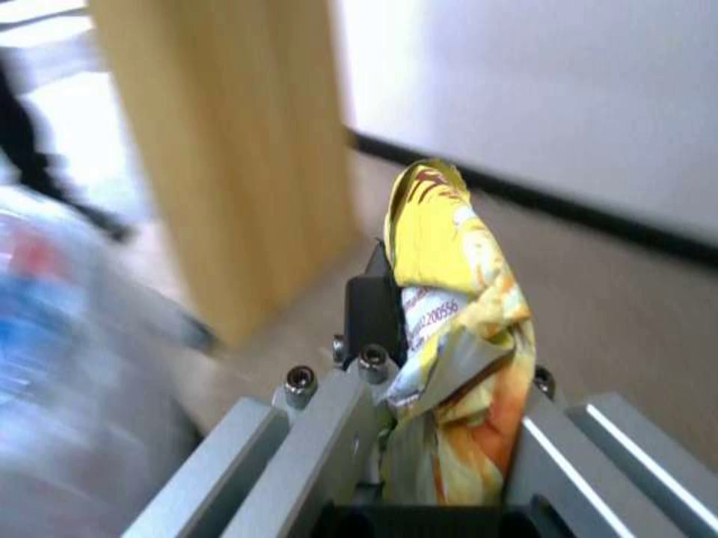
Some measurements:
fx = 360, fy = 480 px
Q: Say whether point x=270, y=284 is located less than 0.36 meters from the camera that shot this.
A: no
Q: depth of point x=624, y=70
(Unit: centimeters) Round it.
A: about 63 centimeters
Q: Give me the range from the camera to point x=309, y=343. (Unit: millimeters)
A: about 671 millimeters
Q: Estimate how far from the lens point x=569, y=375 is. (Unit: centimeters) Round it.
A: about 62 centimeters
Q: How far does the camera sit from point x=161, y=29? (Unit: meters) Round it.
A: about 0.47 meters
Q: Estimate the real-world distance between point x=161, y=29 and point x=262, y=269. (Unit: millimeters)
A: about 330 millimeters
